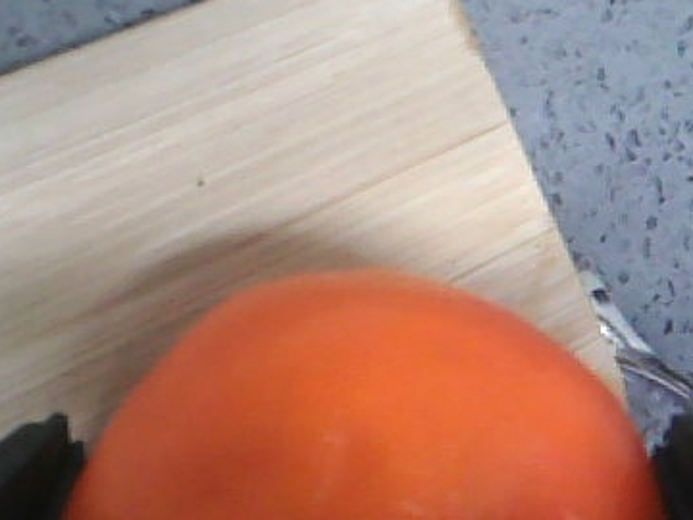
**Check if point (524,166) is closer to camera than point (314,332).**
no

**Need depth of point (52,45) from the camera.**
14.8 cm

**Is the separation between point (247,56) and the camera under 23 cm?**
yes

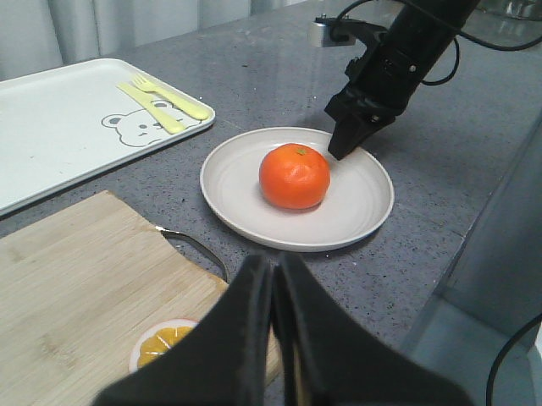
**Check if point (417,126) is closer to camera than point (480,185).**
no

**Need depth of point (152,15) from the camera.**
81.1 cm

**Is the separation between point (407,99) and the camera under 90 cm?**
yes

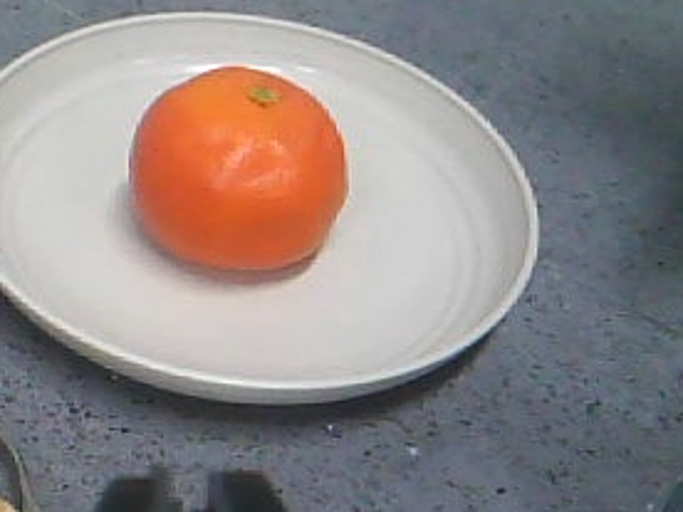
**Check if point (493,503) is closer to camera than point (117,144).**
yes

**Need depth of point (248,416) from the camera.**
36.9 cm

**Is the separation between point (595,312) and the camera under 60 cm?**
yes

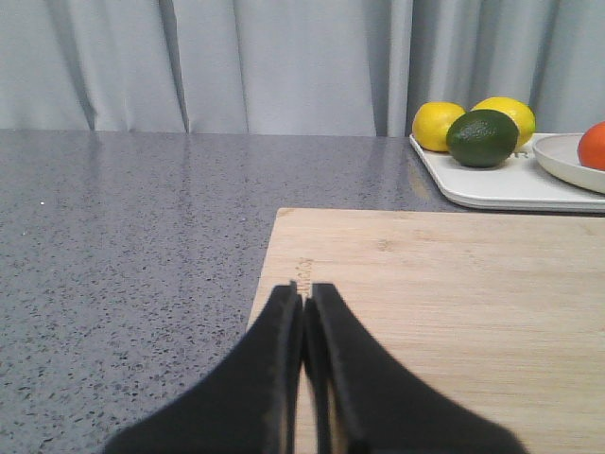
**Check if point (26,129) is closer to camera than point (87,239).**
no

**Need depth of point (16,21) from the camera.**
63.3 cm

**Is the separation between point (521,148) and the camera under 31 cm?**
no

